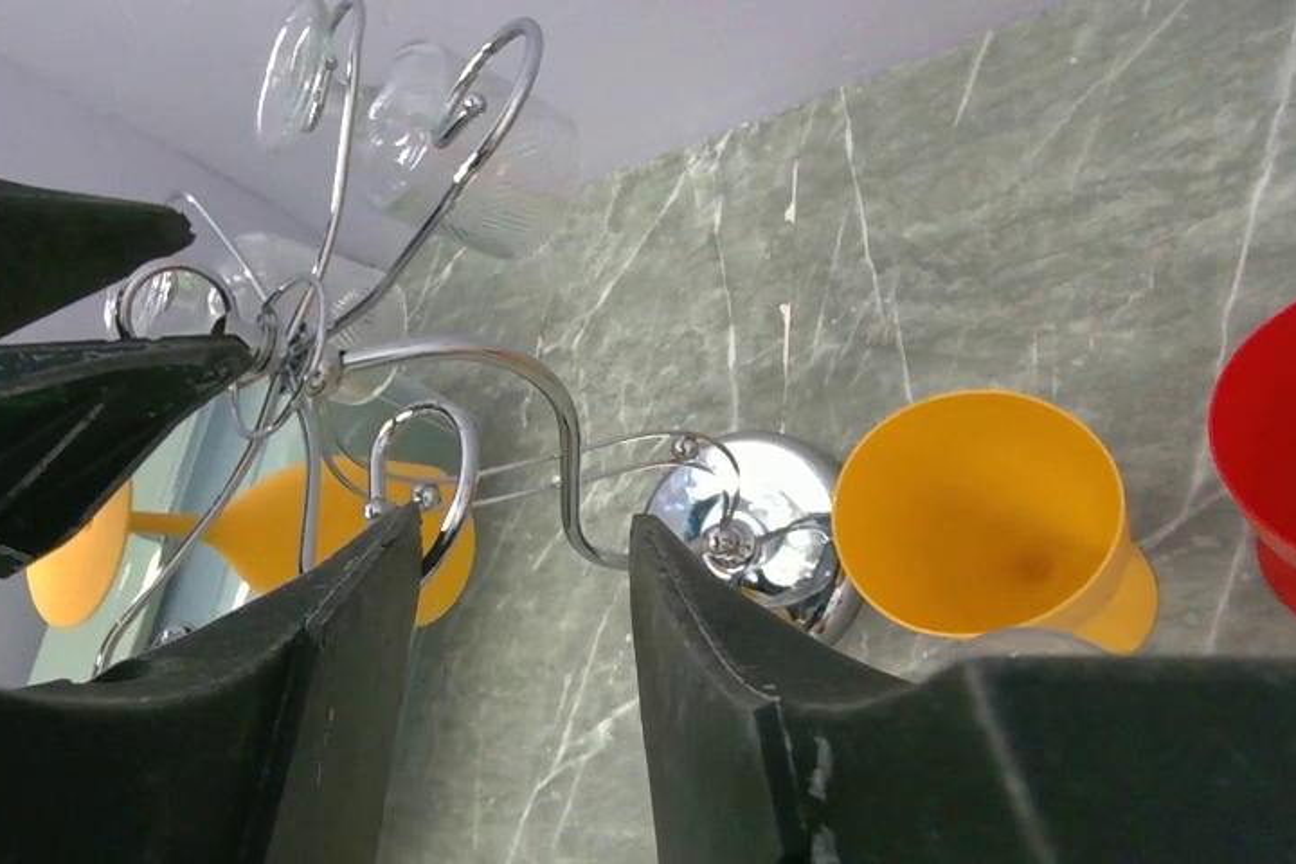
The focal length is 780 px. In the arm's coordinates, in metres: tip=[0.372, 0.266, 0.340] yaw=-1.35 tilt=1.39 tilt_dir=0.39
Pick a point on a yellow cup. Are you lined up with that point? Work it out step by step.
Yellow cup: pixel (987, 548)
Going straight down, the gripper lands at: (1007, 691)
Offset right in the image ≈ 0.022 m, ignoring height (the point only appears left of the landing spot because of the viewpoint)
Offset up in the image ≈ 0.049 m
Image right, in the arm's axes = (cos(yaw), sin(yaw)) = (cos(-1.35), sin(-1.35)) = (0.219, -0.976)
Image up, in the arm's axes = (-sin(yaw), cos(yaw)) = (0.976, 0.219)
Move = offset right * image right + offset up * image up = 0.022 * (0.219, -0.976) + 0.049 * (0.976, 0.219) = (0.053, -0.011) m
Goal = tip + move = (0.372, 0.266) + (0.053, -0.011) = (0.425, 0.255) m
Length of the move = sqrt(0.053^2 + (-0.011)^2) = 0.054 m
Lined up (within 0.02 m)? 0.054 >= 0.02, so no
